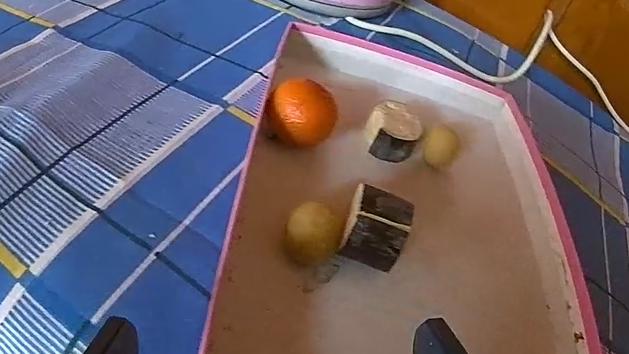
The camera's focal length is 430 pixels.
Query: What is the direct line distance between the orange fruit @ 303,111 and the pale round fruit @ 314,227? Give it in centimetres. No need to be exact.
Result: 7
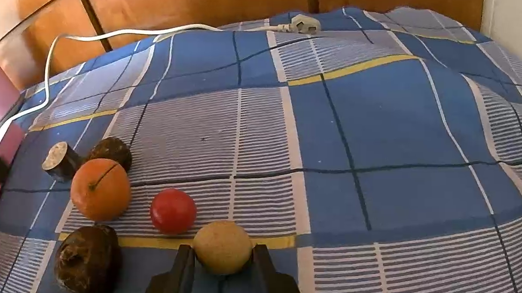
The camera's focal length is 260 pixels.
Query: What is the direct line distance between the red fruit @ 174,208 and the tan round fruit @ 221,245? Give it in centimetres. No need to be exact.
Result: 4
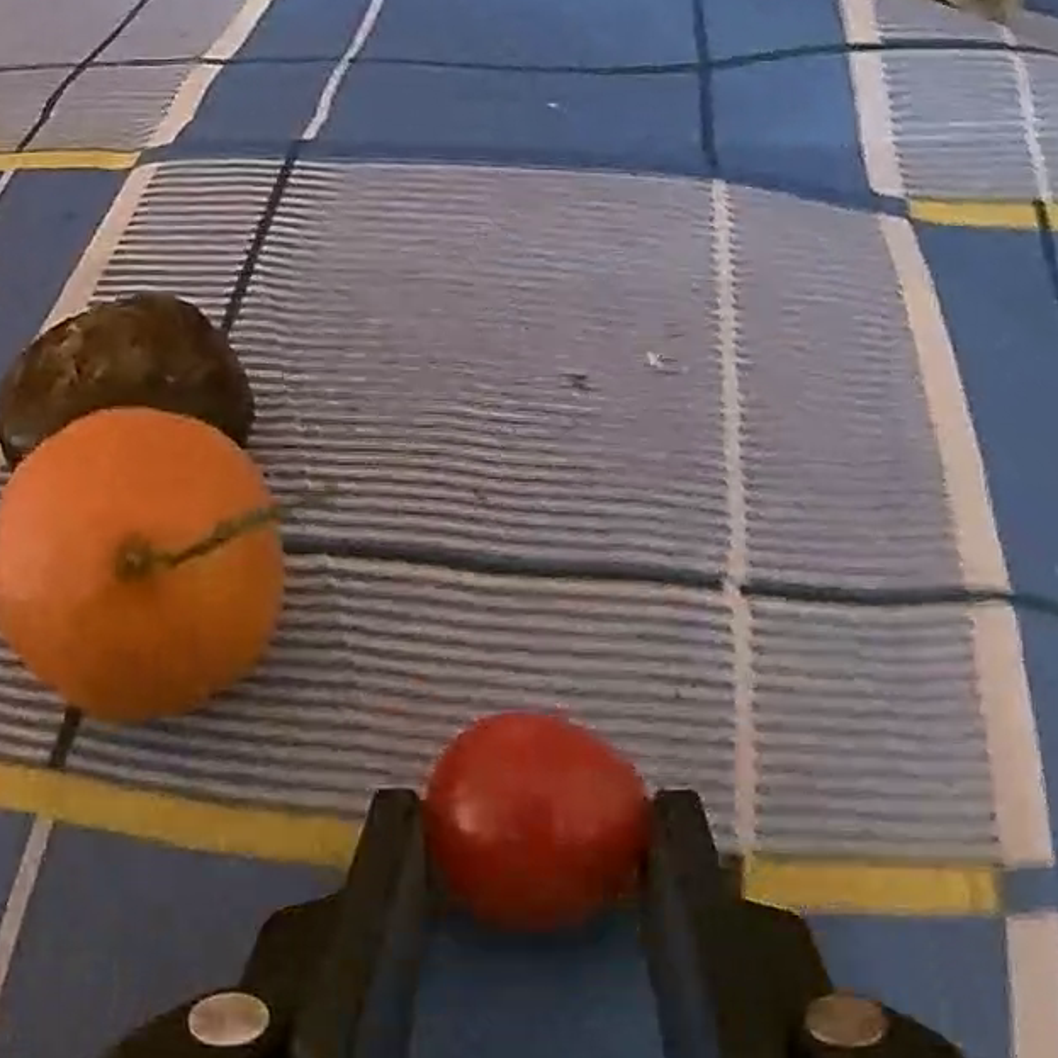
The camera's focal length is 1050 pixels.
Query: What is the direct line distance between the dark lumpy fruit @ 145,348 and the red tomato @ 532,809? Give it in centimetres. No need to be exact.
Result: 10
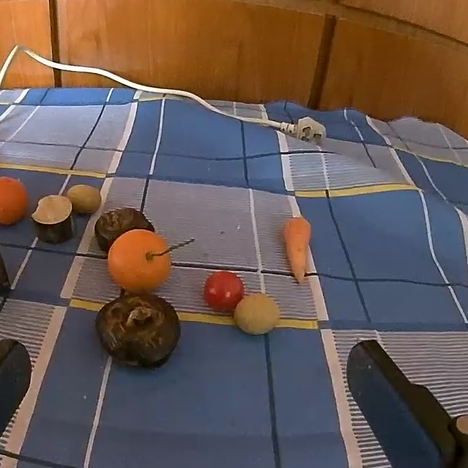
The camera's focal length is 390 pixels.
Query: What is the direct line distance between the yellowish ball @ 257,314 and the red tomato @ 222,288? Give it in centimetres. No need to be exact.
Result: 3
